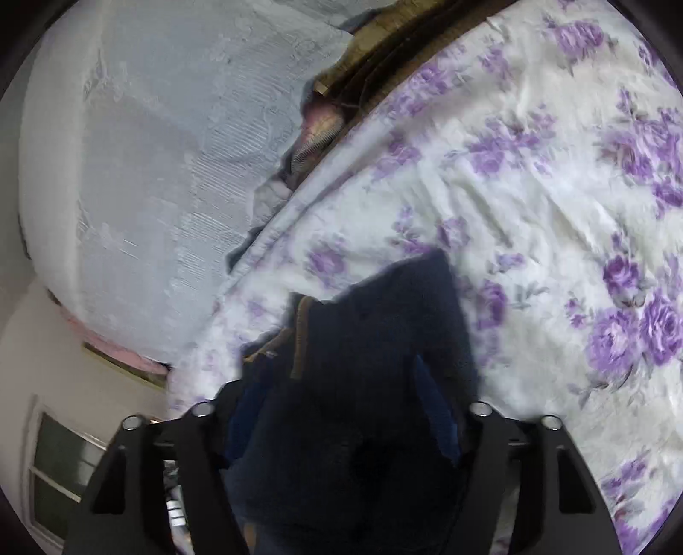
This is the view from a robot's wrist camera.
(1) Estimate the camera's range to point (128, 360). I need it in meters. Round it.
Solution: 1.30 meters
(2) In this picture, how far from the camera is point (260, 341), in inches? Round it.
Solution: 12 inches
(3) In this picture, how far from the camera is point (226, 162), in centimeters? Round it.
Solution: 41 centimeters
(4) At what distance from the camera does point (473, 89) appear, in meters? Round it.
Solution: 0.11 meters
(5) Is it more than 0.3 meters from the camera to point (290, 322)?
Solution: nope
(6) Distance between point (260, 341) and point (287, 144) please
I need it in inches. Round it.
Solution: 12 inches
